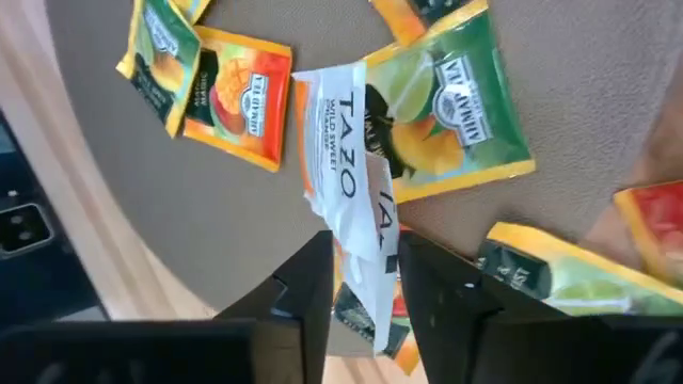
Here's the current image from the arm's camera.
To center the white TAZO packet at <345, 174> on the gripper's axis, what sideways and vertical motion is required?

left: 9 mm; up: 22 mm

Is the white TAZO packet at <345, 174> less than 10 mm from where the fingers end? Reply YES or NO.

NO

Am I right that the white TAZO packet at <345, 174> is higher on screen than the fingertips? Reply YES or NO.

YES

